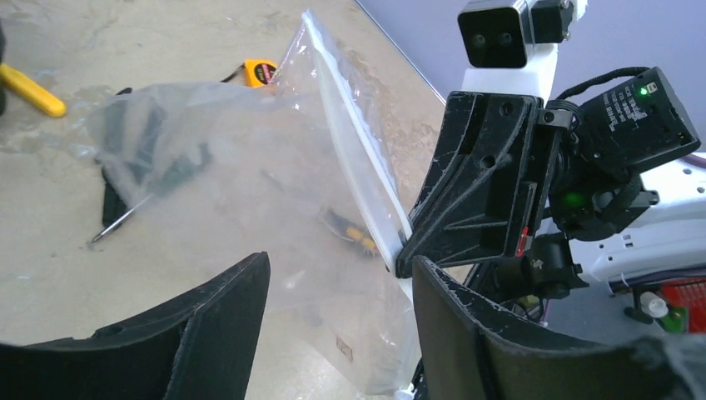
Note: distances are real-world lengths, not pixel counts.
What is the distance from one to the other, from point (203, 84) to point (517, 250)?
433 mm

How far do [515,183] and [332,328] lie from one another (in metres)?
0.313

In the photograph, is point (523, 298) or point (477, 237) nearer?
point (477, 237)

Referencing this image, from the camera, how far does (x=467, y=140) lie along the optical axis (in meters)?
0.226

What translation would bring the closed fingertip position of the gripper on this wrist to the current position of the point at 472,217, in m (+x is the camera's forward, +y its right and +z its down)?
(0.073, 0.078, -0.014)

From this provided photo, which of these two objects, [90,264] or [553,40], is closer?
[553,40]

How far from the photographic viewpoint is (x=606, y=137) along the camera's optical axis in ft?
0.801

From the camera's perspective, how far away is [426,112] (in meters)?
0.710

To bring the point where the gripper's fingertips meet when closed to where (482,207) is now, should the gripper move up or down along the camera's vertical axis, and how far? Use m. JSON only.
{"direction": "up", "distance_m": 0.021}

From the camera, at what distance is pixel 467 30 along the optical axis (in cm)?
22.9

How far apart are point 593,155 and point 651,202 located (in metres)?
0.098

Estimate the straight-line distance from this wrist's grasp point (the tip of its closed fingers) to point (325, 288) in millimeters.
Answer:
327

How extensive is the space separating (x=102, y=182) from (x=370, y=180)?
1.144ft

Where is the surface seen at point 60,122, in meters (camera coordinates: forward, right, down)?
(0.383, -0.321, -0.085)

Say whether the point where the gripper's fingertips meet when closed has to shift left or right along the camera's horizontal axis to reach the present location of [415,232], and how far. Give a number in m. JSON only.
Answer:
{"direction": "right", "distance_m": 0.039}

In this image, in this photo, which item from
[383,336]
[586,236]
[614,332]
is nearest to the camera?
[586,236]

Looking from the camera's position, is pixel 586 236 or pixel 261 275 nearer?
pixel 261 275

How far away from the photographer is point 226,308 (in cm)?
9.8

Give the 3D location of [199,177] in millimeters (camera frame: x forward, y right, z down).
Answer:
(423, -187, -28)

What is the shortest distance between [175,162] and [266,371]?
25.9 cm

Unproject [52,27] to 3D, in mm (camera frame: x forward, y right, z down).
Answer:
(417, -359, -203)

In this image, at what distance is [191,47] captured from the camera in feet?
1.641

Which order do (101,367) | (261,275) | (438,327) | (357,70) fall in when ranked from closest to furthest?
1. (101,367)
2. (438,327)
3. (261,275)
4. (357,70)

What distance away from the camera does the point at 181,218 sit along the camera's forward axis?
407 mm

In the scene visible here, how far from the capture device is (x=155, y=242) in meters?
0.385

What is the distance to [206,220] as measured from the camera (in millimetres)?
419

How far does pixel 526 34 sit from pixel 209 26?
0.480 metres
